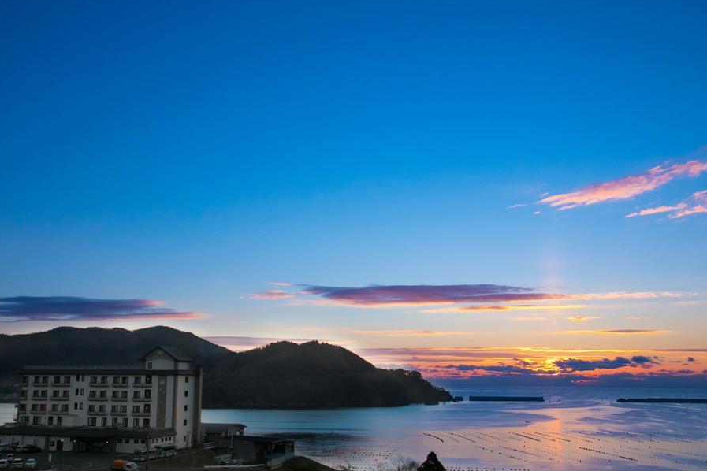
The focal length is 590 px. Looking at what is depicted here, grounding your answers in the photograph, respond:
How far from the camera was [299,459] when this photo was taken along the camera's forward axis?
56239 mm

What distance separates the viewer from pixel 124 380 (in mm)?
67972

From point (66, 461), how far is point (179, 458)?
10.5 metres

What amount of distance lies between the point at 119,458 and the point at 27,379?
2118cm

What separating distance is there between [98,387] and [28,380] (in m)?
9.34

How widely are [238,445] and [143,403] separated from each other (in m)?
11.9

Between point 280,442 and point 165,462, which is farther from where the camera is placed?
point 280,442

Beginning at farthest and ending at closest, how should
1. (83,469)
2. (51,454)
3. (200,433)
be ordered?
(200,433), (51,454), (83,469)

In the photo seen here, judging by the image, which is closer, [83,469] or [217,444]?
[83,469]

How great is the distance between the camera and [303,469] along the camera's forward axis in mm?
34875

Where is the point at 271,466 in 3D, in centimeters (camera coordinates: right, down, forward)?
(-854, 2405, 6034)

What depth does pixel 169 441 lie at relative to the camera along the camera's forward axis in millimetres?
64544

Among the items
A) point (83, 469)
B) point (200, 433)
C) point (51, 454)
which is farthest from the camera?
point (200, 433)

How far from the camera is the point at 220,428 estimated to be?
75.9 m

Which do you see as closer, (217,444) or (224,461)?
(224,461)

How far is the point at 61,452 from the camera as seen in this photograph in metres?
59.5

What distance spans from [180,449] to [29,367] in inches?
926

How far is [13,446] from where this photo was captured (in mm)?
61989

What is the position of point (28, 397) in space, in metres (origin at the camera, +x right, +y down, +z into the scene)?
(-38.97, 19.43, 69.17)

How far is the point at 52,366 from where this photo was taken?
7084cm

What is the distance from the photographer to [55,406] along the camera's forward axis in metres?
68.2

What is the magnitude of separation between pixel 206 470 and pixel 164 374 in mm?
19230

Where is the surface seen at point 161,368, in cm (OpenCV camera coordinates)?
(-2269, 1572, 6865)
